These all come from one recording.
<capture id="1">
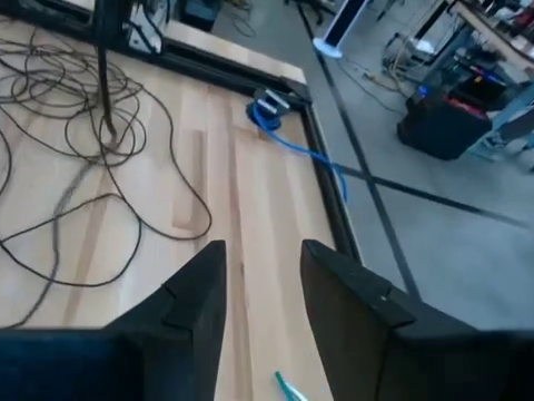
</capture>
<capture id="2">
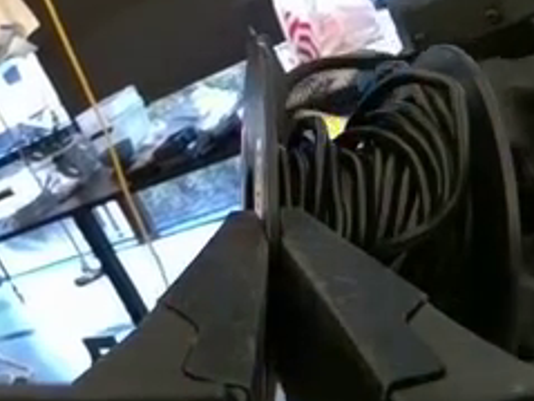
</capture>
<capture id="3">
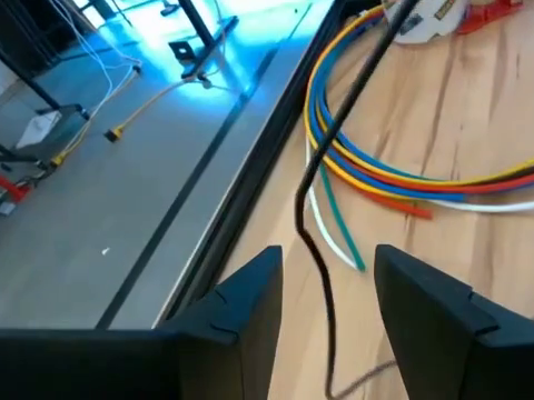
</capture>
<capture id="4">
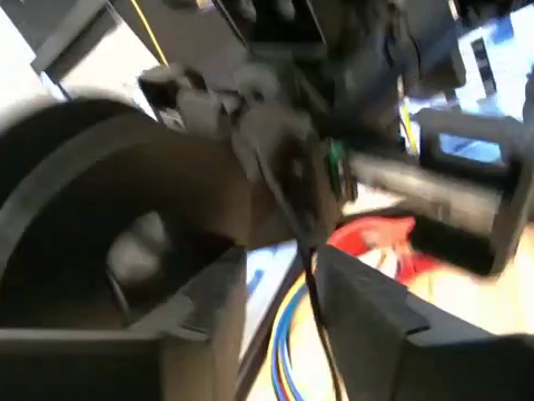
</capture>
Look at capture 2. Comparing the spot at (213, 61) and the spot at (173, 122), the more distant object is the spot at (213, 61).
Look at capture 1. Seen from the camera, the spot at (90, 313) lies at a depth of 0.30m.
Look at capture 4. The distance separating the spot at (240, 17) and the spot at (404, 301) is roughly 0.12m.
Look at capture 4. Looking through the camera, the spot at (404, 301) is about 0.07m away.
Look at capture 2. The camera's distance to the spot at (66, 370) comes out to 3.20m.
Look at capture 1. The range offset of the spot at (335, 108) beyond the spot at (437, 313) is 2.53m.
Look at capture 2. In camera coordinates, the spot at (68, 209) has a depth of 2.47m.
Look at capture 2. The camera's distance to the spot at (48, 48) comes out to 3.70m.
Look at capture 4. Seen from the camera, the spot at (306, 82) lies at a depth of 0.14m.
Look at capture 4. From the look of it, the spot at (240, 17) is 0.14m from the camera.
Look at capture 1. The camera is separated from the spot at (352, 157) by 2.29m.
